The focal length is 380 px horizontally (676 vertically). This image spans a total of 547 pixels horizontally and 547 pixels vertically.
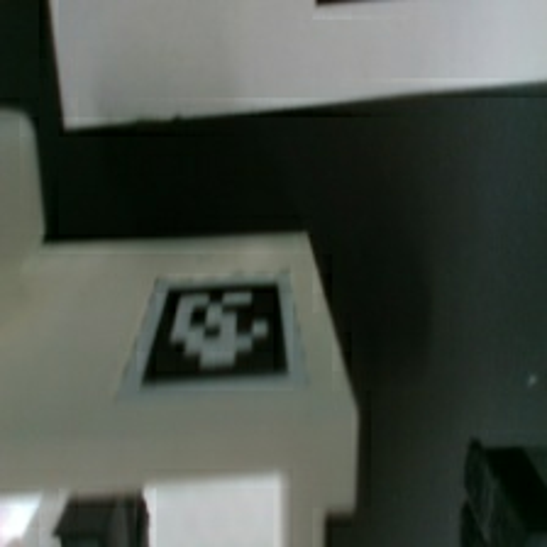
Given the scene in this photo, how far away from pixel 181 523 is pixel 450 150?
0.275 feet

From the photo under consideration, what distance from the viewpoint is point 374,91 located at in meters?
0.084

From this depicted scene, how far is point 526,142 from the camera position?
8.9 cm

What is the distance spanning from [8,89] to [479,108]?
0.101 m

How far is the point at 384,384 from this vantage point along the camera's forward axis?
9.8 cm

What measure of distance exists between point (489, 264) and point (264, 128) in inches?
2.28

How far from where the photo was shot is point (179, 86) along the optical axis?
3.19 inches

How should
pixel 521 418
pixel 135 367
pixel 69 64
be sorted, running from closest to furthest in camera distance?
1. pixel 135 367
2. pixel 69 64
3. pixel 521 418

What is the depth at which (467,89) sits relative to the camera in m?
0.086

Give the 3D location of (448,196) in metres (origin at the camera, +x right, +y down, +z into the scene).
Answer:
(0.040, -0.010, 0.090)

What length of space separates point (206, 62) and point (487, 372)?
0.082m

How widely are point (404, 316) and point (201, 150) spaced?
0.053 m

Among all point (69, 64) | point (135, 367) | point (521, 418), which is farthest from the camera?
point (521, 418)

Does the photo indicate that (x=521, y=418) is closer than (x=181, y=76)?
No

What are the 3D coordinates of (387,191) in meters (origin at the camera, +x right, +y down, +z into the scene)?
(0.025, -0.010, 0.089)

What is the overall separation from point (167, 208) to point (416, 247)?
0.190 ft

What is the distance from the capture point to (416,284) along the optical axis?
9.4 cm

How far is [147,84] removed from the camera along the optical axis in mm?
81

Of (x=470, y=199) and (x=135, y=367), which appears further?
(x=470, y=199)

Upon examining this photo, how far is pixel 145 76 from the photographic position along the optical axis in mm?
80

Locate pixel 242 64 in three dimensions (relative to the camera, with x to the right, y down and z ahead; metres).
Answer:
(-0.007, -0.024, 0.081)

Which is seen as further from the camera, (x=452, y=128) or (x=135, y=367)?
(x=452, y=128)

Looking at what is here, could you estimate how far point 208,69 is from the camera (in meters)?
0.081
